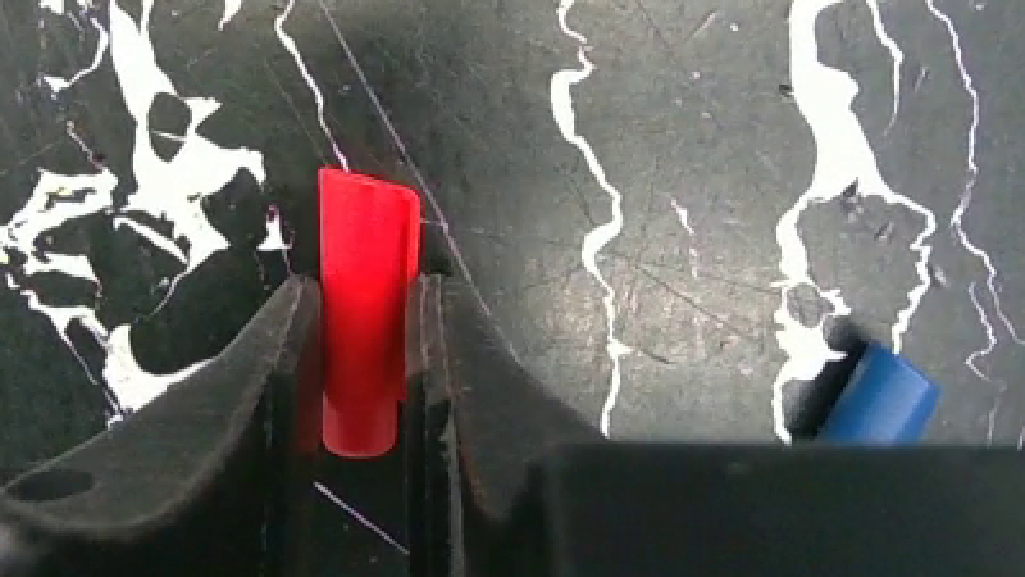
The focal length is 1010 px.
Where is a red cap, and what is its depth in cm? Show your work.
Position in the image: (365, 214)
Opposite edges: (370, 178), (370, 455)
Size in pixels = 455 - 178 = 277 px
Actual size ≈ 4.0 cm
Depth = focal length * actual size / size in pixels = 1010 * 4.0 / 277 = 14.6 cm
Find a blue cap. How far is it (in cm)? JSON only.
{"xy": [885, 406], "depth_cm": 14.4}
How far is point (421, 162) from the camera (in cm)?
14.9
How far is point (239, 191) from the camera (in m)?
0.150
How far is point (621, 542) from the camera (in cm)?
3.2
